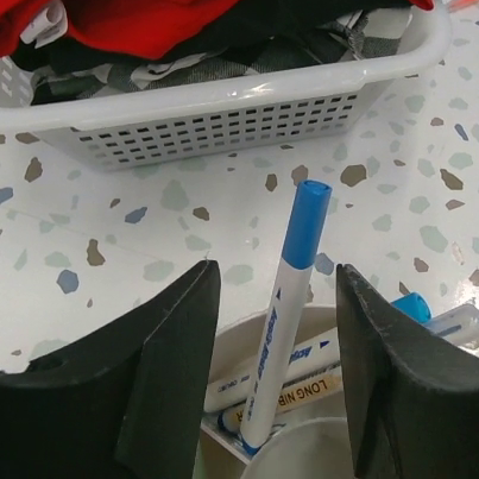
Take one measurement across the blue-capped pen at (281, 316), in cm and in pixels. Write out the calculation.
Actual size ≈ 1.2 cm
Opposite edges: (267, 313), (298, 321)
Size in pixels = √((298 − 267)² + (321 − 313)²) = 32 px
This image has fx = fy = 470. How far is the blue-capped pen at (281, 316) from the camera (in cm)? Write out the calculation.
Depth = focal length × actual size / size in pixels = 470 × 1.2 / 32 = 17.6 cm
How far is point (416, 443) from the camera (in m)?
0.055
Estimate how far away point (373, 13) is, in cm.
24.6
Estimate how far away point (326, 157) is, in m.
0.336
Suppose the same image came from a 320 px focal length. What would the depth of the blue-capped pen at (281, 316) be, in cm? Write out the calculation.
Depth = focal length × actual size / size in pixels = 320 × 1.2 / 32 = 12.0 cm
